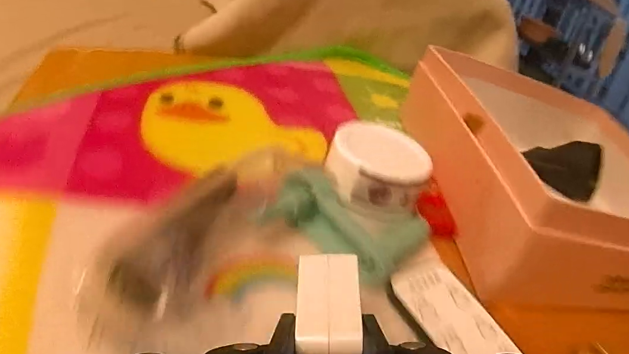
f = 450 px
How much distance separates the camera from the tape roll @ (377, 169)? No need to be exact. Reply in plain English.
Answer:
The depth of the tape roll @ (377, 169) is 8 in.
What's the actual width across the tape roll @ (377, 169)? No need to be exact. Reply in plain English.
Answer:
The span of the tape roll @ (377, 169) from edge to edge is 2 in.
